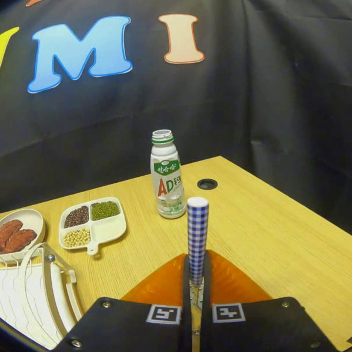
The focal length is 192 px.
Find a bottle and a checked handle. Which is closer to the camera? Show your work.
Bottle: at (167, 174), depth ≈ 33.9 cm
Checked handle: at (198, 231), depth ≈ 10.4 cm
Depths: 10.4 < 33.9
Closer to the camera: checked handle
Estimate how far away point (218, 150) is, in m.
0.835
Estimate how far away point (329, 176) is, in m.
0.667
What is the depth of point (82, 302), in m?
0.193
